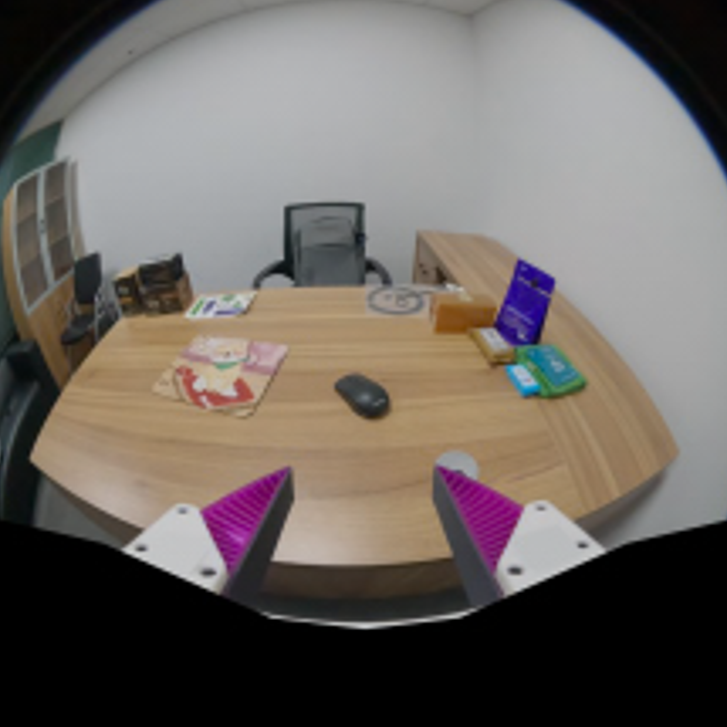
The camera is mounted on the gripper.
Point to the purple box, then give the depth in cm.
(532, 306), 59 cm

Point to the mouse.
(363, 393)

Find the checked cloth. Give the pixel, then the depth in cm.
I can't see the checked cloth here.

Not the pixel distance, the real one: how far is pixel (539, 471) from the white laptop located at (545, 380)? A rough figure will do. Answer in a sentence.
This photo doesn't show any white laptop.

